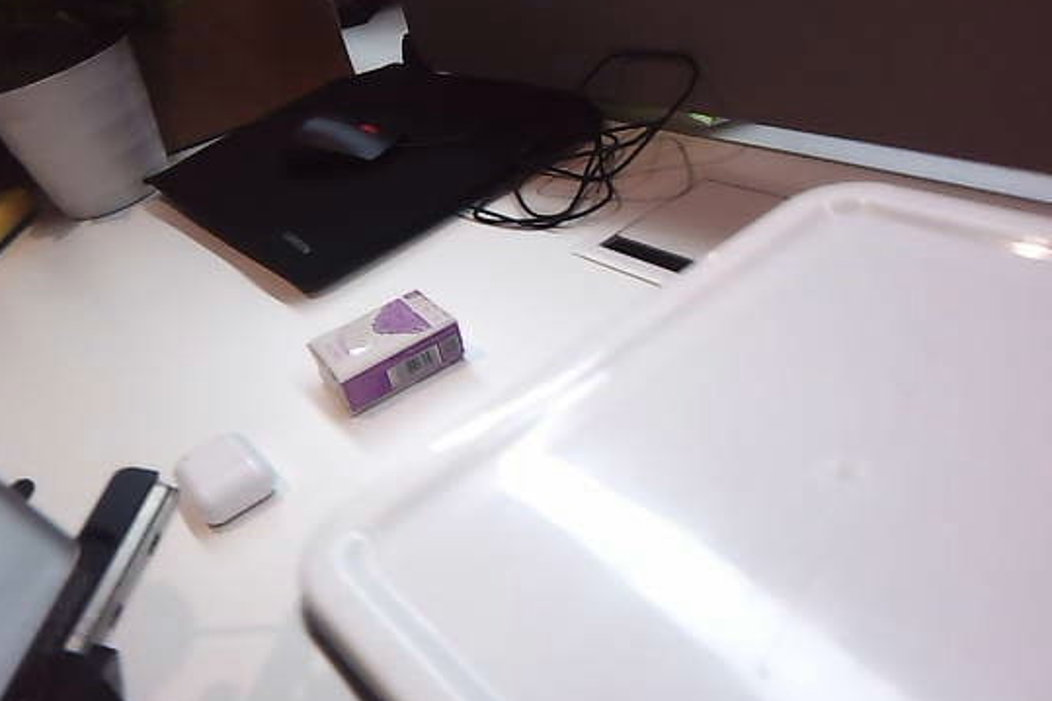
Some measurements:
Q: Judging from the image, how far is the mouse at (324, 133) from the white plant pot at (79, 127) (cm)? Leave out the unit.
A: 27.0
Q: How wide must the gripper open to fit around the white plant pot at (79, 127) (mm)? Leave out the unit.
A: 133
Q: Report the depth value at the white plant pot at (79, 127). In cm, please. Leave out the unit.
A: 84.1
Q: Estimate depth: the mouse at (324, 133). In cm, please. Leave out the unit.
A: 73.5
